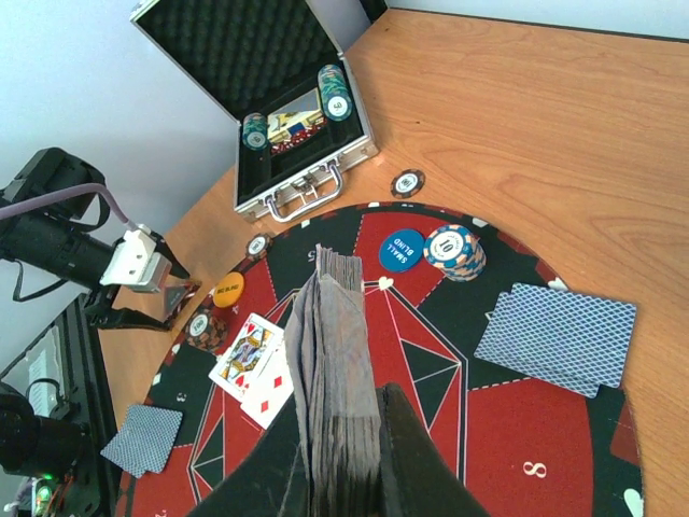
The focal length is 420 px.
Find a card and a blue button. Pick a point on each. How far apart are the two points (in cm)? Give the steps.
Card: pixel (242, 361), depth ≈ 45.5 cm
Blue button: pixel (401, 253), depth ≈ 42.1 cm
Gap across the image ≈ 20.3 cm
Depth gap = 45.5 - 42.1 = 3.4 cm
Total distance = √(gap across the image² + depth gap²) = √(20.3² + 3.4²) = 20.6 cm
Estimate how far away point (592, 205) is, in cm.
35.2
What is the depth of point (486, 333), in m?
0.337
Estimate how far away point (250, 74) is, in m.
0.639
